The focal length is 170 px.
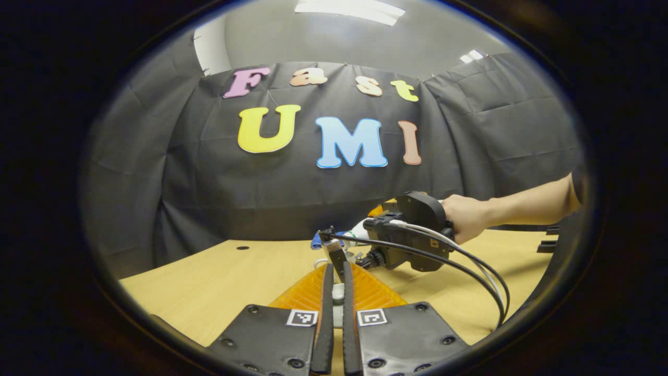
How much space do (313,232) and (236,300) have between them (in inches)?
23.23

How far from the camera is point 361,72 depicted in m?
1.008

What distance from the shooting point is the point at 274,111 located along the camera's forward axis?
81.4 cm

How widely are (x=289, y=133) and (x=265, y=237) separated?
2.046 ft

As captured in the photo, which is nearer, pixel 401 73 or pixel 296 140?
pixel 296 140

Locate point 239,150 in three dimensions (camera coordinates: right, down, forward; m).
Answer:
(-0.493, -0.256, 0.738)

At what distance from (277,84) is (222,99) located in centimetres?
39.5

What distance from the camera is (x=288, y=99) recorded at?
0.844m

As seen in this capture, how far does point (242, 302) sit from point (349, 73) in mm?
1543

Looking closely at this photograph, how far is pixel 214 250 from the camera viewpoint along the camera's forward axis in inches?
20.46

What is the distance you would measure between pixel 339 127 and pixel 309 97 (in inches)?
12.56

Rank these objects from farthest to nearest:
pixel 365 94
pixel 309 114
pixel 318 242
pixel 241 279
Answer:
pixel 365 94, pixel 309 114, pixel 318 242, pixel 241 279

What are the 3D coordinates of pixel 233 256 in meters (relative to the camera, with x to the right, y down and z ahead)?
(-0.368, 0.260, 0.485)

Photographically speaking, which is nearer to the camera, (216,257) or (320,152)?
(216,257)

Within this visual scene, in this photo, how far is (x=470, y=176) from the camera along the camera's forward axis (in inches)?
30.43

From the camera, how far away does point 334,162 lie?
82.3cm

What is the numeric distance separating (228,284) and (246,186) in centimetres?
57.5

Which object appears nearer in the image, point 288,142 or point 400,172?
point 288,142

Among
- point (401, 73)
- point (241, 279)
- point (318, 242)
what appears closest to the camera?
point (241, 279)

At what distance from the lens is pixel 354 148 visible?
851 mm

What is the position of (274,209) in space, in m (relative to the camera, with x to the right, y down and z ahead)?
(-0.292, 0.085, 0.764)

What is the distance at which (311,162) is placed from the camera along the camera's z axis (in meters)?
0.808

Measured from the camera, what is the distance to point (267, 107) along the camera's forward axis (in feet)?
2.654
